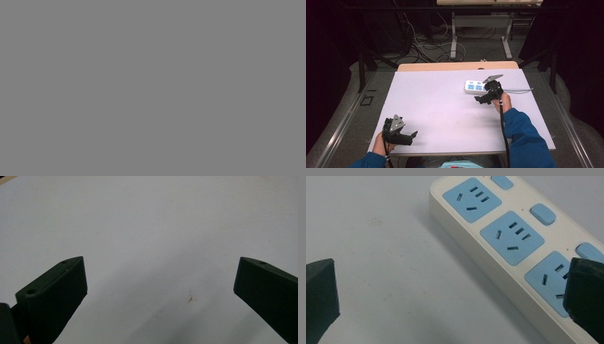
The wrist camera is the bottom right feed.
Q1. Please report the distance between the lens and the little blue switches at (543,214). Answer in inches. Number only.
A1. 7.0

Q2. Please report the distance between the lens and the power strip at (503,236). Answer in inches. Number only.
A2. 6.6

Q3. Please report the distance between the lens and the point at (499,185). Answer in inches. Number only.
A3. 7.4

